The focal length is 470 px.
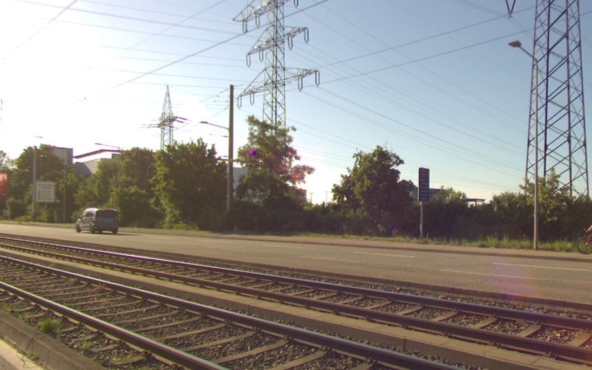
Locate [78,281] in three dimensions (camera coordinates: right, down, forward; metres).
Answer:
(-4.89, 2.14, 11.12)

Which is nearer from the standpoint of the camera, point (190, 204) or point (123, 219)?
point (123, 219)

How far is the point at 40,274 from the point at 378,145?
2101 centimetres

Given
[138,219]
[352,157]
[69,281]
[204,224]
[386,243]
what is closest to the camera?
[69,281]

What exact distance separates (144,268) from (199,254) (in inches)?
128

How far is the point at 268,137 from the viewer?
1476 inches

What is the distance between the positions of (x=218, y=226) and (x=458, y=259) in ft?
80.1

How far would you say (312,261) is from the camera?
1503cm

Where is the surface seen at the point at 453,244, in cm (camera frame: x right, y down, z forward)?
(794, 290, 2262)

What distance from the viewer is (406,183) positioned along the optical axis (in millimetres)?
28973

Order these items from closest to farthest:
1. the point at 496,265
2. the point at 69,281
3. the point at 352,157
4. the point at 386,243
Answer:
1. the point at 69,281
2. the point at 496,265
3. the point at 386,243
4. the point at 352,157

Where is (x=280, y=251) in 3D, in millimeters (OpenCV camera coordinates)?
(-600, 2655, 19149)

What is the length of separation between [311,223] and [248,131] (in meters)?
9.24

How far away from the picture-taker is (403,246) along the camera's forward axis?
73.1 ft

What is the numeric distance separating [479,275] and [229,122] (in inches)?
1170

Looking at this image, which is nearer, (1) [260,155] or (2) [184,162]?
(1) [260,155]

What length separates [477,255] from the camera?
709 inches

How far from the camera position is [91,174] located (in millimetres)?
71316

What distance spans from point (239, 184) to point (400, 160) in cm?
1563

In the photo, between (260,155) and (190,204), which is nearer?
(260,155)

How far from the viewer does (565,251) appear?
61.5 ft

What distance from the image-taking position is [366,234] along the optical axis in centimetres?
2857

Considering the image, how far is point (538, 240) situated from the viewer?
1954cm
